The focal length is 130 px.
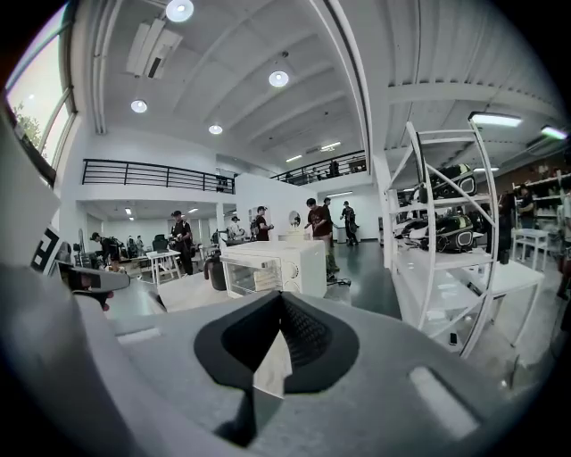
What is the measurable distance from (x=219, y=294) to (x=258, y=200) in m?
4.573

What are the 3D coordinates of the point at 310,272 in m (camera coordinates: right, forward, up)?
(0.097, 0.439, -0.161)

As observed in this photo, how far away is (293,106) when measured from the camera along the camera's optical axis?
411.4 cm

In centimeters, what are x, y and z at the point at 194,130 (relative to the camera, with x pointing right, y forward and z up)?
(-356.7, 420.8, 382.4)

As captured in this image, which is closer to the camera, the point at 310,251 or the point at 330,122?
the point at 310,251

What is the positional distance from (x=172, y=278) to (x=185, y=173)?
378.3 cm

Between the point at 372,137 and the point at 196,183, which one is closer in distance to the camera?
the point at 372,137

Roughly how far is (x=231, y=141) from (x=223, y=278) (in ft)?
22.412

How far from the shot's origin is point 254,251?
0.486 metres

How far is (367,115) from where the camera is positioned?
1.471m

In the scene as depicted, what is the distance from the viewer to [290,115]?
447.4 centimetres

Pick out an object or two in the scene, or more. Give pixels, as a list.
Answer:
- oven (268, 268)

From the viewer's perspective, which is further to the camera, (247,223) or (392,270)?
(247,223)

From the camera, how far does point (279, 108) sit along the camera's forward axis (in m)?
4.187

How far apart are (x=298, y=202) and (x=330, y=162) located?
9.204ft

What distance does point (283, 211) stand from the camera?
14.747ft

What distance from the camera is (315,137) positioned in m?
5.741

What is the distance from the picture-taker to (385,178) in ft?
7.131
